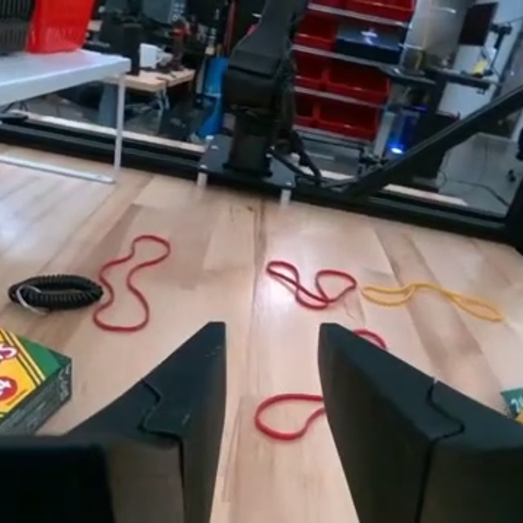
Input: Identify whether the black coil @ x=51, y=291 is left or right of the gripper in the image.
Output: left
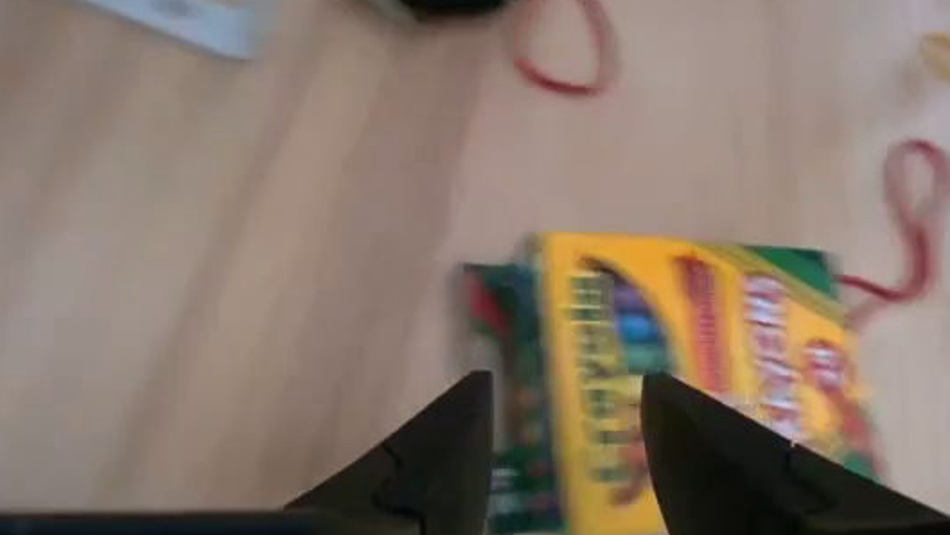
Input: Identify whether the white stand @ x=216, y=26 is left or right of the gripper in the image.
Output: left
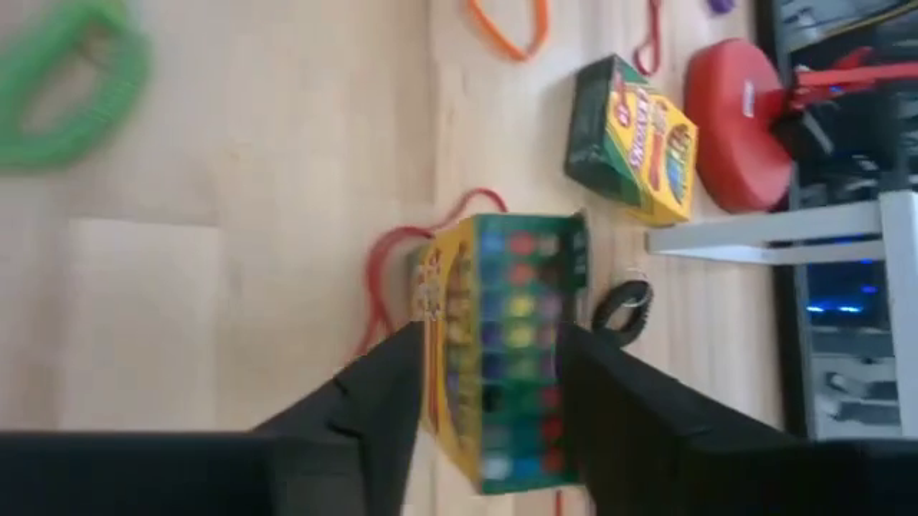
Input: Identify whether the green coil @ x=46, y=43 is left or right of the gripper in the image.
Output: left
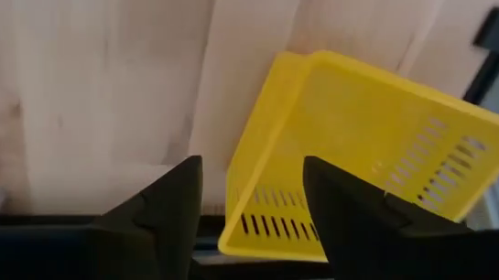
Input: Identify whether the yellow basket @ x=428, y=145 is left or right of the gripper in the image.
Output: right
